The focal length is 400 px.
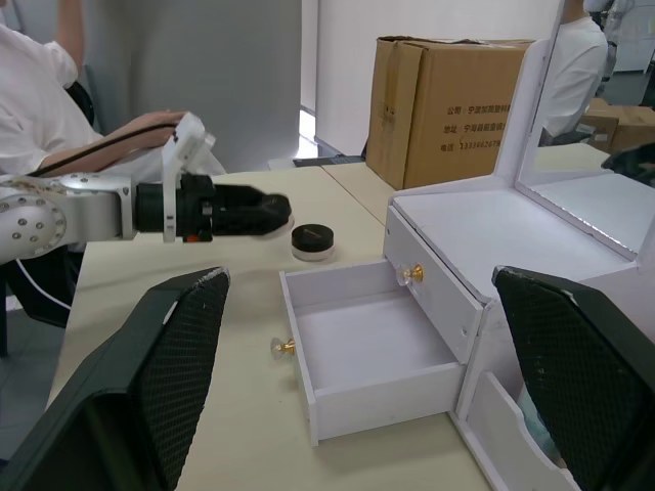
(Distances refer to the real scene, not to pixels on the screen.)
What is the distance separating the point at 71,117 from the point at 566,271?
0.993m

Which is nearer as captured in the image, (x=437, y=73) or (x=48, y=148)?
(x=437, y=73)

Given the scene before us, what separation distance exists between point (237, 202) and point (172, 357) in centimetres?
30.2

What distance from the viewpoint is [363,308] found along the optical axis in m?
0.380

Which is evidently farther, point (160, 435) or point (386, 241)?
point (386, 241)

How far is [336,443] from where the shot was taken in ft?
0.912

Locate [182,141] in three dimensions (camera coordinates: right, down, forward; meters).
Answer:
(-0.125, -0.083, 0.340)

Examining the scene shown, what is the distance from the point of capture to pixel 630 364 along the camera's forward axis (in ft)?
0.199

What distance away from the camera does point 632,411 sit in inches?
2.37

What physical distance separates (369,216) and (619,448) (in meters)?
0.535

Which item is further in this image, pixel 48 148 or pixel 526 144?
pixel 48 148

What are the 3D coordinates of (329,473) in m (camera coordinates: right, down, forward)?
(-0.001, 0.151, 0.260)

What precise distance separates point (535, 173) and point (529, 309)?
0.316 m

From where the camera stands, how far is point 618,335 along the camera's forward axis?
6.6 cm

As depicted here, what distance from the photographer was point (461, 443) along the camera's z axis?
0.914 ft

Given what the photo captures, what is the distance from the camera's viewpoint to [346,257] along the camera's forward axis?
0.491 m

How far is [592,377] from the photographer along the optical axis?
2.67 inches

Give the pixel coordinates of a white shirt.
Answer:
(36, 98)
